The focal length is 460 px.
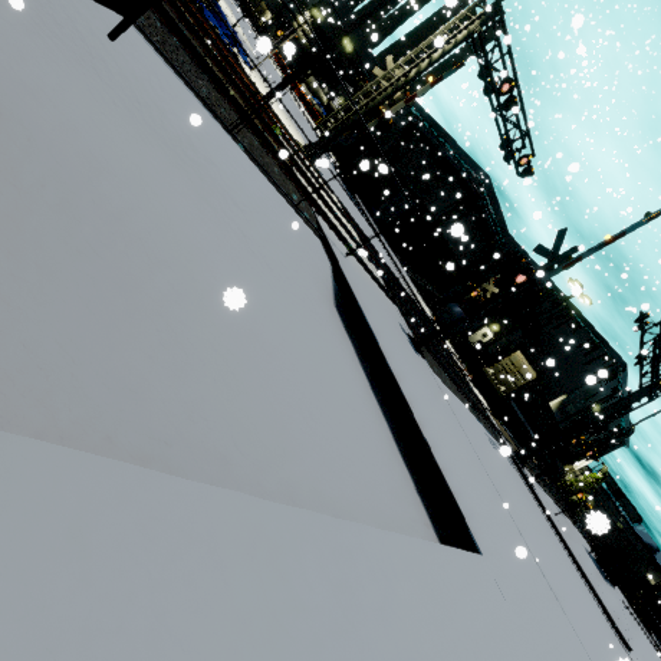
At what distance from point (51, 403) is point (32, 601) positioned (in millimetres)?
1189

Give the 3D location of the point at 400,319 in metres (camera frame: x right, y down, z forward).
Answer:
(2.15, -0.34, 14.09)

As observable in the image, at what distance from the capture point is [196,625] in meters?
1.67

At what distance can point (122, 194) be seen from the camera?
13.5ft

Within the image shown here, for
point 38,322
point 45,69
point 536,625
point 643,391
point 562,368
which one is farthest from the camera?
point 562,368

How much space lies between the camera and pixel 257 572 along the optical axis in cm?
211

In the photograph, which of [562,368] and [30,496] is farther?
[562,368]

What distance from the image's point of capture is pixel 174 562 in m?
1.73

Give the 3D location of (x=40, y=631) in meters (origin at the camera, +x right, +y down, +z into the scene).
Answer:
(-0.77, 0.81, 1.25)

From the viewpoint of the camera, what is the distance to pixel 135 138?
5171mm

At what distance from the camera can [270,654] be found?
1.89 meters

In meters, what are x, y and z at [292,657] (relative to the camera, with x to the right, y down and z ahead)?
(-0.16, 1.41, 2.00)

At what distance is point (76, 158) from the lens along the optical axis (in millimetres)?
3770

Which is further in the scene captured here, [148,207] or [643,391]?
[643,391]

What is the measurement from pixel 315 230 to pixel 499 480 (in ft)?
34.5

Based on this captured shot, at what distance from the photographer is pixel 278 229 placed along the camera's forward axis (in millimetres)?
7723

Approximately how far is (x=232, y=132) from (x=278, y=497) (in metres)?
6.86

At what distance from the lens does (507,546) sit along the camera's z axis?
8037 mm

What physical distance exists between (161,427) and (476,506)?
633cm

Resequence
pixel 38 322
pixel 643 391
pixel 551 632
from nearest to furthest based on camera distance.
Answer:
pixel 38 322
pixel 551 632
pixel 643 391

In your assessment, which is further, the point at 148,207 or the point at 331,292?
the point at 331,292

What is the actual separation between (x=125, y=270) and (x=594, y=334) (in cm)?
6565

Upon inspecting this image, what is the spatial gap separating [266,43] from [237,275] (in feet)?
8.52
